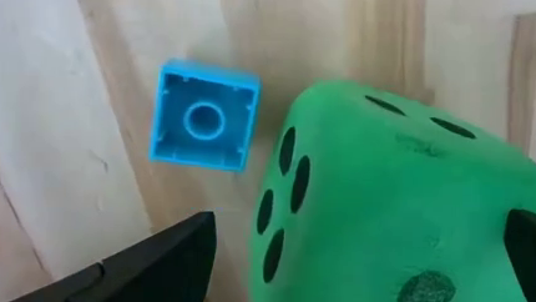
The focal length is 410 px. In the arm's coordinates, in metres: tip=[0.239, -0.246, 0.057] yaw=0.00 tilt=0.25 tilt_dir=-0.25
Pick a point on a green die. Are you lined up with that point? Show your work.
Green die: pixel (392, 233)
Where the gripper would land: (363, 226)
Offset right in the image ≈ 0.004 m
Offset up in the image ≈ 0.003 m
Image right, in the arm's axes = (cos(yaw), sin(yaw)) = (cos(0.00), sin(0.00)) = (1.000, 0.000)
Image up, in the arm's axes = (-sin(yaw), cos(yaw)) = (0.000, 1.000)
Move = offset right * image right + offset up * image up = 0.004 * (1.000, 0.000) + 0.003 * (0.000, 1.000) = (0.004, 0.003) m
Target = tip + move = (0.239, -0.246) + (0.004, 0.003) = (0.243, -0.243) m
Length of the move = sqrt(0.004^2 + 0.003^2) = 0.005 m
Lined up (within 0.02 m)? 0.005 < 0.02, so yes
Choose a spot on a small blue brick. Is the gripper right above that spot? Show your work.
Small blue brick: pixel (205, 116)
Where the gripper would land: (363, 226)
Offset right in the image ≈ -0.040 m
Offset up in the image ≈ 0.020 m
Image right, in the arm's axes = (cos(yaw), sin(yaw)) = (cos(0.00), sin(0.00)) = (1.000, 0.000)
Image up, in the arm's axes = (-sin(yaw), cos(yaw)) = (0.000, 1.000)
Move = offset right * image right + offset up * image up = -0.040 * (1.000, 0.000) + 0.020 * (0.000, 1.000) = (-0.040, 0.020) m
Target = tip + move = (0.239, -0.246) + (-0.040, 0.020) = (0.199, -0.226) m
Length of the move = sqrt((-0.040)^2 + 0.020^2) = 0.045 m
Lined up (within 0.02 m)? 0.045 >= 0.02, so no
